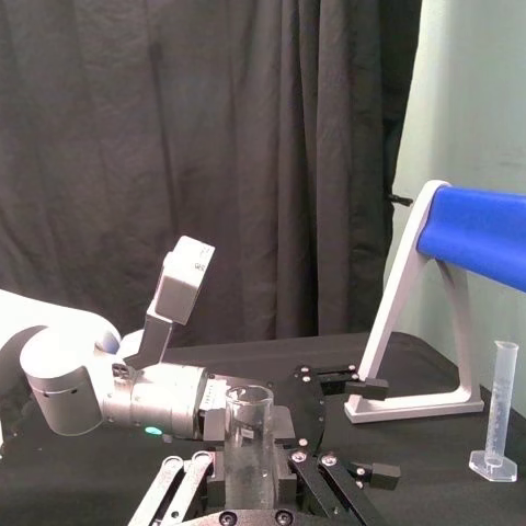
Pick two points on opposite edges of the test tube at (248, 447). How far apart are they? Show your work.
True size ≈ 1.6 cm
Edges: (224, 448), (272, 447)
Apparent size = √((272 - 224)² + (448 - 447)²) = 48 px
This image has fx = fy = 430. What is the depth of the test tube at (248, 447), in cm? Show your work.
Distance from the camera = focal length · true size / apparent size = 430 · 1.6 / 48 = 14.3 cm
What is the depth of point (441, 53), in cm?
104.1
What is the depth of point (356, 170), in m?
0.812
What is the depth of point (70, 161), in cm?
117.2
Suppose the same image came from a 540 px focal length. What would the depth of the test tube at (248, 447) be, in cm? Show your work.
Distance from the camera = focal length · true size / apparent size = 540 · 1.6 / 48 = 18.0 cm
